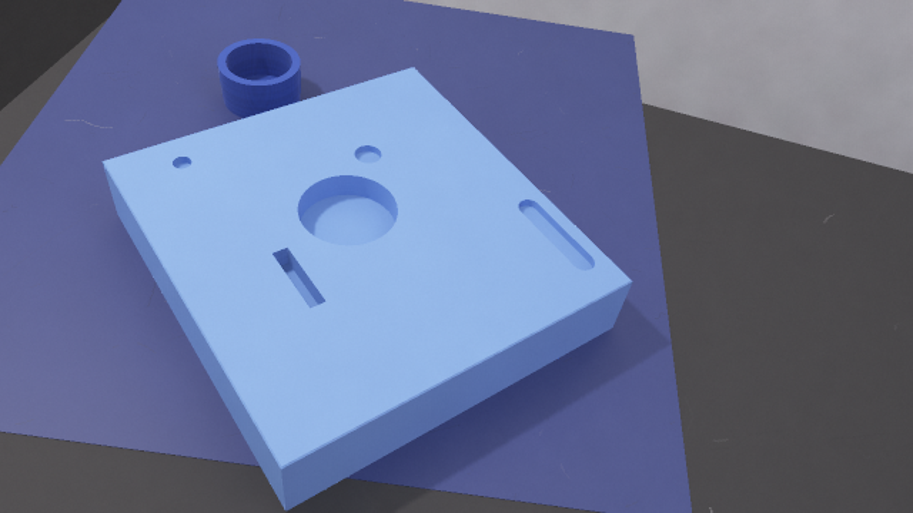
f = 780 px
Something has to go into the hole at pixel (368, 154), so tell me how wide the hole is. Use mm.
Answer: 11
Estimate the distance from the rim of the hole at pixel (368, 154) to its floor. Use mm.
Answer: 3
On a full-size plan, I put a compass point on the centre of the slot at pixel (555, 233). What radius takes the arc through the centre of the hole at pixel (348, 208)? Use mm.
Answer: 77
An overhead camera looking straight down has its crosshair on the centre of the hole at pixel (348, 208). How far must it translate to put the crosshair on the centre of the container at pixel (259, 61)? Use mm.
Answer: 109
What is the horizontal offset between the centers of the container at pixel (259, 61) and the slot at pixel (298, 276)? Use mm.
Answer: 136
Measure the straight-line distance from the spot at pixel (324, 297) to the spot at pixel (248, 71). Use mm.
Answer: 162
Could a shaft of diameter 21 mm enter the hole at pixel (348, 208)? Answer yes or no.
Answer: yes
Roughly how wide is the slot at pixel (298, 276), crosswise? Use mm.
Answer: 6
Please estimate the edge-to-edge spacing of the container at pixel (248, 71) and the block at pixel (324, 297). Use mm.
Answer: 25
